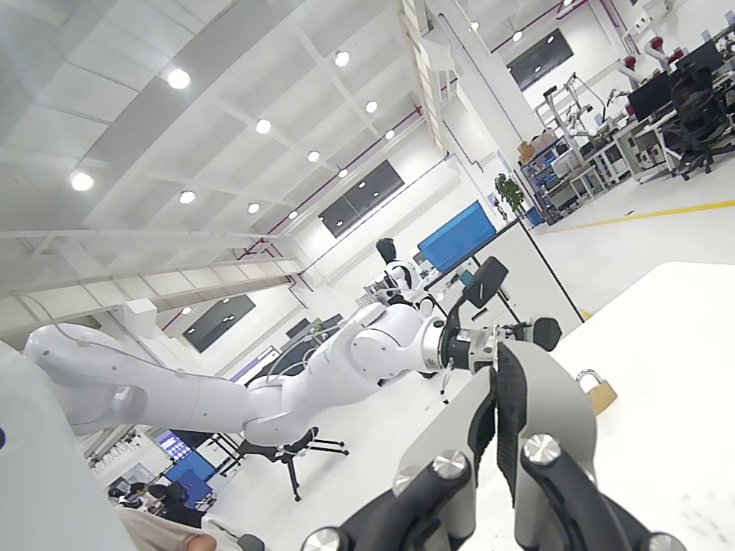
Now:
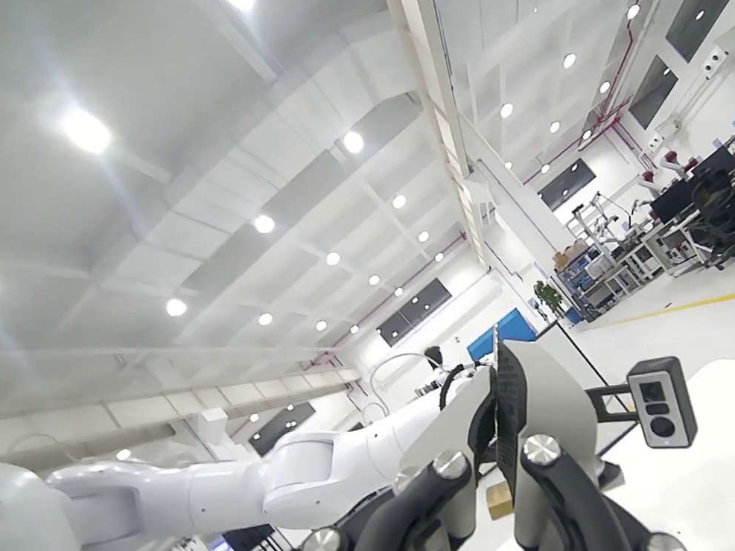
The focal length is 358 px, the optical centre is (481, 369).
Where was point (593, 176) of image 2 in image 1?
[570, 53]
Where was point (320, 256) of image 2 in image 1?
[248, 122]
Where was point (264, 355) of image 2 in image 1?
[191, 241]
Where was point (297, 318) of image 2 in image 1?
[225, 198]
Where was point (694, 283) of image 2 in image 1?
[658, 191]
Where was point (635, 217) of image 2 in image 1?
[610, 110]
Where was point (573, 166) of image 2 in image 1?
[549, 37]
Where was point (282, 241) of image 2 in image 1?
[201, 101]
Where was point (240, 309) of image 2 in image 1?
[157, 184]
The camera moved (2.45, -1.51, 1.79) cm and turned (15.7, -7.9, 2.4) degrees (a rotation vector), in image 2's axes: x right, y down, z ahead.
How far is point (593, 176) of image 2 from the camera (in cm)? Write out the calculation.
Same point in image 1: (570, 53)
Lens distortion: too large to triangulate
Estimated depth: about 627.7 cm
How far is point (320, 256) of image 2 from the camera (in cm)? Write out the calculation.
Same point in image 1: (248, 122)
Lens distortion: too large to triangulate
Estimated depth: about 455.1 cm
